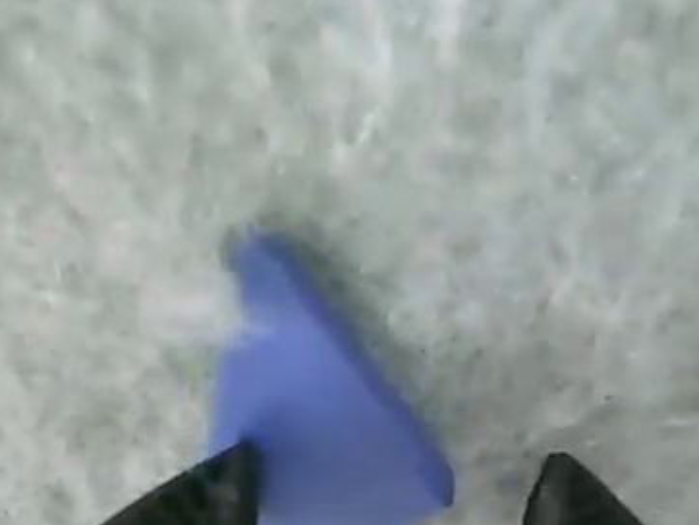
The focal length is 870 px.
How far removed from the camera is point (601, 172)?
103mm

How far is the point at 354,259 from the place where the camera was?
0.357ft

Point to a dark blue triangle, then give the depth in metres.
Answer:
(321, 421), 0.112 metres

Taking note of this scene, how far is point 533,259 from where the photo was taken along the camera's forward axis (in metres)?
0.108

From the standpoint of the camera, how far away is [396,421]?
0.111 meters

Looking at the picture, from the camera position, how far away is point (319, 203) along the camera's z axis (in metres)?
0.106

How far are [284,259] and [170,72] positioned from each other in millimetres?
26

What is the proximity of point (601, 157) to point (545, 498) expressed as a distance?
43 mm

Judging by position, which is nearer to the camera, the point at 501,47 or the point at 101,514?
the point at 501,47

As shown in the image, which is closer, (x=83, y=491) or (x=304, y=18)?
(x=304, y=18)

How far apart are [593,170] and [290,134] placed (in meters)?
0.035

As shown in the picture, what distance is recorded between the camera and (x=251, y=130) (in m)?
0.102

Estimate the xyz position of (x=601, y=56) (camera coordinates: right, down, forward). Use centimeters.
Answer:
(2.7, -2.2, 9.7)

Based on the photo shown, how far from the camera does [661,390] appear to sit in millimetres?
116

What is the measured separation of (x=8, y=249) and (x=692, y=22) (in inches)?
3.27

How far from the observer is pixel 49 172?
10.5 cm

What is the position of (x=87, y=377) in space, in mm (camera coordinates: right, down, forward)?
(-36, 16, 117)
